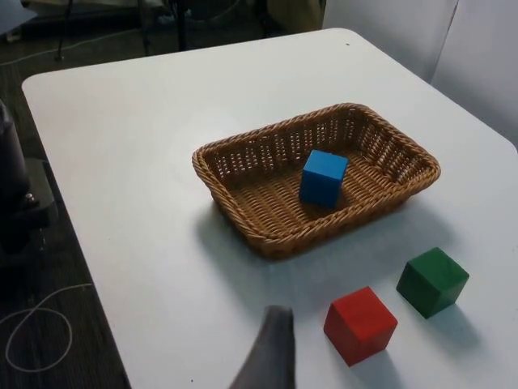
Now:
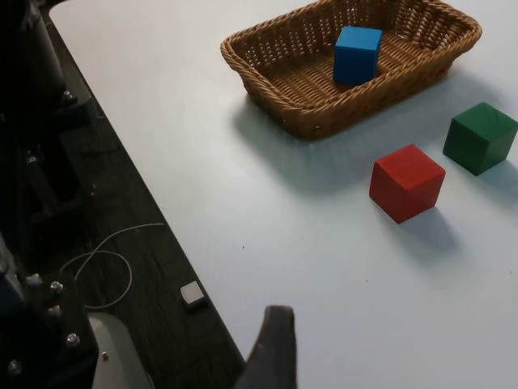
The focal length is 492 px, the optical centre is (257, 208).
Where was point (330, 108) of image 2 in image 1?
[293, 239]
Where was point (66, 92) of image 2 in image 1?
[29, 195]
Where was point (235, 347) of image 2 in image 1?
out of view
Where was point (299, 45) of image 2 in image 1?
[269, 158]
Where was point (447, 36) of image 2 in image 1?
[407, 168]
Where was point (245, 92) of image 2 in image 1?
[212, 199]
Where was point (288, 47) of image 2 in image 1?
[258, 159]
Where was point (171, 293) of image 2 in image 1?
[112, 362]
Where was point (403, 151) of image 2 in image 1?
[359, 294]
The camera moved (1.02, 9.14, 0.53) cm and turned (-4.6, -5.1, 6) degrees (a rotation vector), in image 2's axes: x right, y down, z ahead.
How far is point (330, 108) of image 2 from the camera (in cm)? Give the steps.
In image 1: (293, 239)
Lens distortion: small
With the camera's turn undone = (293, 239) rotated by (4.6, 5.1, -6) degrees = (338, 193)
Disparity in y = 193 − 108 = 85 px
Pixels from centre = 193 − 208 = -15 px
Depth = (focal length × move down − pixels from centre × move ahead) / disparity = (492 × 9.14 − (-15) × 0.53) / 85 = (4496.88 − (-7.95)) / 85 = 4504.83 / 85 = 53.0 cm
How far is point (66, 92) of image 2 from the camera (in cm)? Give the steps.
In image 1: (29, 195)
Lens distortion: small
With the camera's turn undone = (29, 195) rotated by (4.6, 5.1, -6) degrees = (77, 177)
Disparity in y = 177 − 92 = 85 px
Pixels from centre = 177 − 208 = -31 px
Depth = (focal length × move down − pixels from centre × move ahead) / disparity = (492 × 9.14 − (-31) × 0.53) / 85 = (4496.88 − (-16.43)) / 85 = 4513.31 / 85 = 53.1 cm
